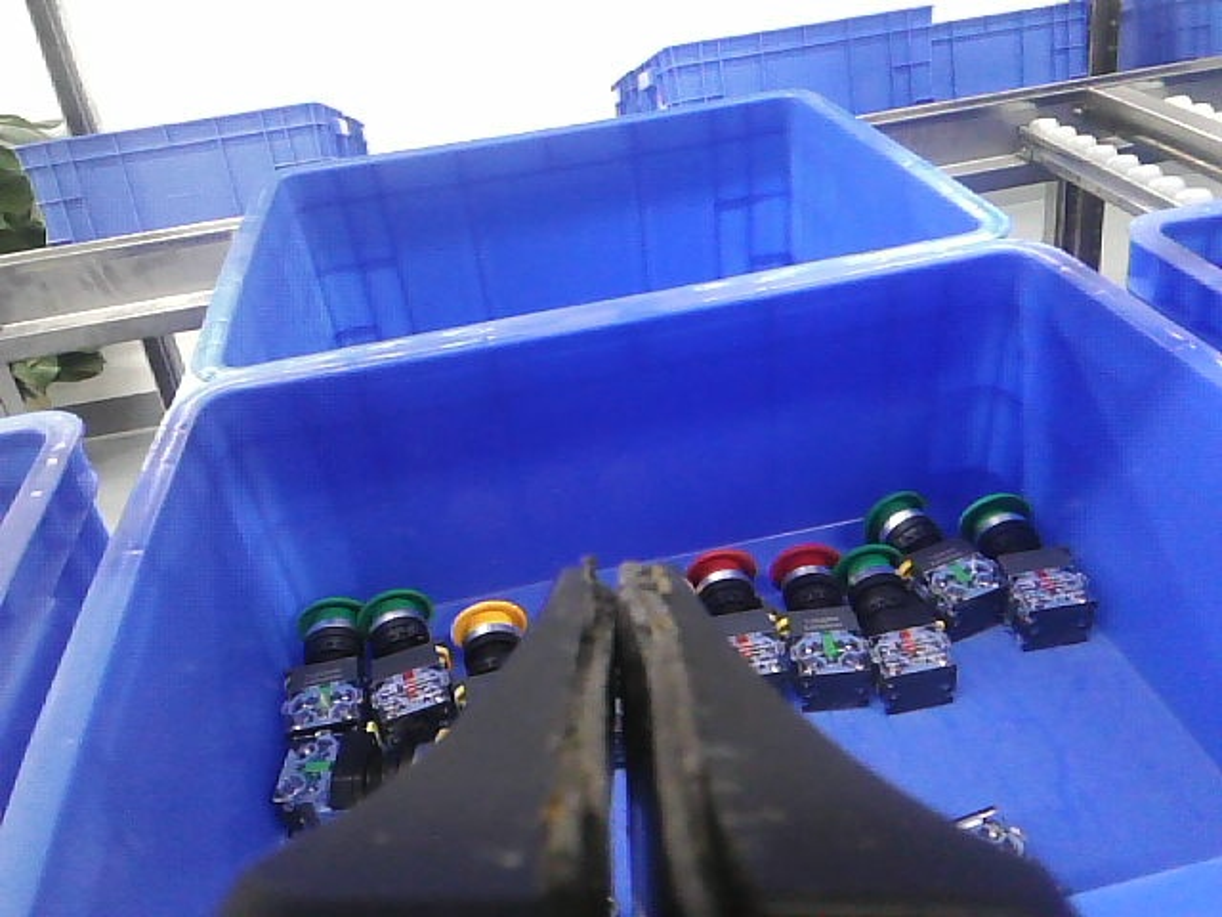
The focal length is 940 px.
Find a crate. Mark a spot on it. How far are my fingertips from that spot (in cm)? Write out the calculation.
Where the fingertips would meet: pixel (608, 688), depth ≈ 11.6 cm
Crate: pixel (104, 186), depth ≈ 122.6 cm
Ahead = object depth - fingertip depth = 122.6 - 11.6 = 111.0 cm
Right of the fingertips ≈ -65.5 cm
Down from the fingertips ≈ -33.5 cm
Total distance = √(ahead² + right² + down²) = √(111.0² + (-65.5)² + (-33.5)²) = 133.2 cm
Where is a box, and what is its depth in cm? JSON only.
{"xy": [461, 463], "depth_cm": 46.2}
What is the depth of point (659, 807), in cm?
8.3
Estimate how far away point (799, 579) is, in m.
0.467
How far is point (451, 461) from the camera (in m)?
0.461
